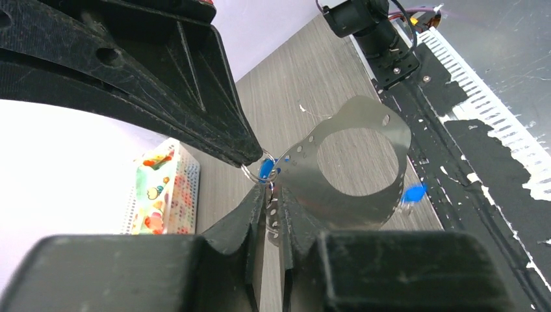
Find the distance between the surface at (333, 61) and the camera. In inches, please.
About 24.3 in
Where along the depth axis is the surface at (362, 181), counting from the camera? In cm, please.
About 44.2 cm
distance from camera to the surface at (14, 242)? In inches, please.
About 23.4 in
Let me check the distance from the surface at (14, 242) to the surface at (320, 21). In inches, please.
About 34.2 in
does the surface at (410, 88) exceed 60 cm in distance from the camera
No
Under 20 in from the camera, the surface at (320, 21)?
No
